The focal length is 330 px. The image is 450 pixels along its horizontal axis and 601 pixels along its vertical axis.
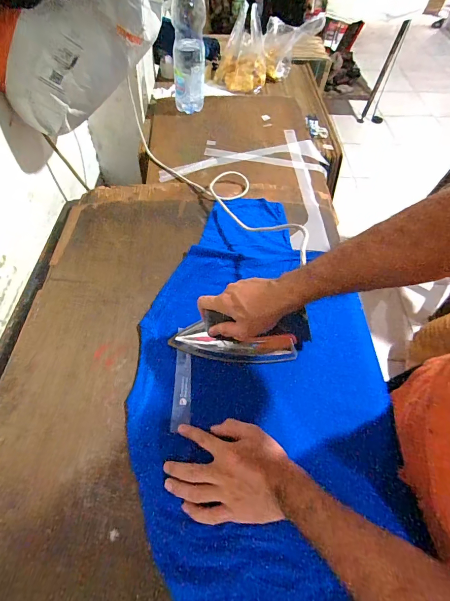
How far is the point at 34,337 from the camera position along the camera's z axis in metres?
0.553

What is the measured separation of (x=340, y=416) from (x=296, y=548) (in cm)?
17.4

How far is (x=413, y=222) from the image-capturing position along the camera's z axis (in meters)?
0.356

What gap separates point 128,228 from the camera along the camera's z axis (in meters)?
0.705

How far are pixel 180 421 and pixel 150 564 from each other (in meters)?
0.160

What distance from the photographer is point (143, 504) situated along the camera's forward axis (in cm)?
45.5

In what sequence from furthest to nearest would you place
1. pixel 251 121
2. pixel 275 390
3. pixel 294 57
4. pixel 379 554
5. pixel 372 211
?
1. pixel 372 211
2. pixel 294 57
3. pixel 251 121
4. pixel 275 390
5. pixel 379 554

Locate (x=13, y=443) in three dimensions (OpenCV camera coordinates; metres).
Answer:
(-0.307, 0.203, 0.474)

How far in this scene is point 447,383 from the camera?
34.8cm

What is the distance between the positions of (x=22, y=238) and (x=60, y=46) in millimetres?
366

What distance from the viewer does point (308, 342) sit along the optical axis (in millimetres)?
578

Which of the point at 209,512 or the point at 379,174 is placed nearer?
the point at 209,512

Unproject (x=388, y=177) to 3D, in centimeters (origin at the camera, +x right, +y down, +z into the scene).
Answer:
(107.9, -83.3, 220.5)

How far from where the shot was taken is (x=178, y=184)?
30.79 inches

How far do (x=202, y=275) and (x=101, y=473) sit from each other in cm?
36.1

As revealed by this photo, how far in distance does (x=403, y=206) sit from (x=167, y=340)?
2.174 metres

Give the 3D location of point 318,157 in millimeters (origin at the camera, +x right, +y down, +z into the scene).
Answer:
(253, -396, 887)

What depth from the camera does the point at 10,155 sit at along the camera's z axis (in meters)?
0.562

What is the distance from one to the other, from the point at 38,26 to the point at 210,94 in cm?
69.4

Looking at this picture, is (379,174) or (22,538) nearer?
(22,538)

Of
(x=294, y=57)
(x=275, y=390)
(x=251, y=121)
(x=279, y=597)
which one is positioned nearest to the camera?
(x=279, y=597)

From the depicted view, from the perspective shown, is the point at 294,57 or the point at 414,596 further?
the point at 294,57

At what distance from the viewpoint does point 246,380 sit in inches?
21.95
